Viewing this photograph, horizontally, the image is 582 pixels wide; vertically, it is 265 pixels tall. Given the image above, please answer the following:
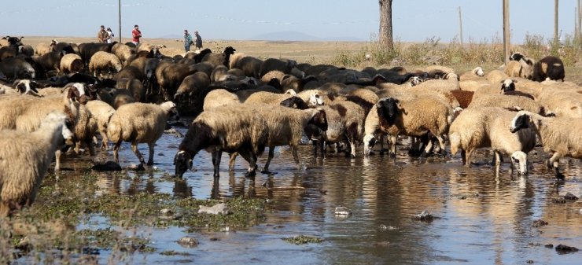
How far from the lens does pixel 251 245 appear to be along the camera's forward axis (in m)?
9.39

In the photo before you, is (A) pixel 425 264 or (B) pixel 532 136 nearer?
(A) pixel 425 264

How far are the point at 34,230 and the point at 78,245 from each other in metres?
0.39

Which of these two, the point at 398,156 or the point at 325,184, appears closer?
the point at 325,184

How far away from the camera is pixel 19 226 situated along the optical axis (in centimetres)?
938

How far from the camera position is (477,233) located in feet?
34.0

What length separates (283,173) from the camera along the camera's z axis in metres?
16.0

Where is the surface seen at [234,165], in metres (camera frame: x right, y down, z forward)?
(-1.05, 0.62, 17.11)

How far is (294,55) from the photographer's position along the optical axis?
61062 millimetres

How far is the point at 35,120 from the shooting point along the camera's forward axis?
550 inches

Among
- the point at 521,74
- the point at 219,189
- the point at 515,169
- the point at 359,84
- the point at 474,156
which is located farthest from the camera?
the point at 521,74

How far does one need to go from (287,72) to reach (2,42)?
2274cm

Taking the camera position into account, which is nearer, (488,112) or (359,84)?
(488,112)

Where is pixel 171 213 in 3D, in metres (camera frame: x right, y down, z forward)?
(-1.45, 0.98, 11.07)

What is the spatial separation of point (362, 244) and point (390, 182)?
211 inches

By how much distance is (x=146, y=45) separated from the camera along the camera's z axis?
145 ft

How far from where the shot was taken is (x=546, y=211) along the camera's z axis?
12.0 meters

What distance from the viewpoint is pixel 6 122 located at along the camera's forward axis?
1383 cm

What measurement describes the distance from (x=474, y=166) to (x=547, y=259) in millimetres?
8318

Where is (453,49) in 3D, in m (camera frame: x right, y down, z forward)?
(7.21, -3.70, 40.69)

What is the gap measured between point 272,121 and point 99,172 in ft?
9.90

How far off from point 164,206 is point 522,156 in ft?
22.2

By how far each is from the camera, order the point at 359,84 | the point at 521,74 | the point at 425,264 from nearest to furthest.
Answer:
the point at 425,264, the point at 359,84, the point at 521,74
